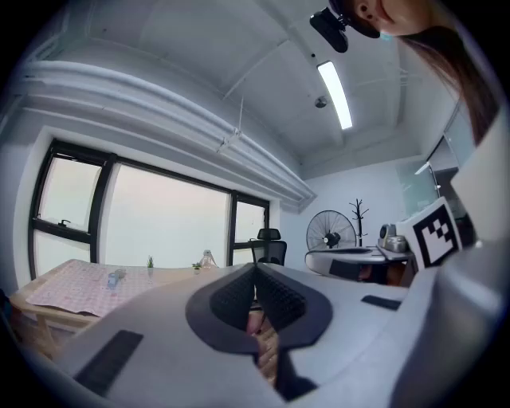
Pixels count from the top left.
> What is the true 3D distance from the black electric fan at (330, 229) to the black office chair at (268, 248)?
92.1 cm
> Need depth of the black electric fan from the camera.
147.3 cm
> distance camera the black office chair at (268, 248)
168.6 cm
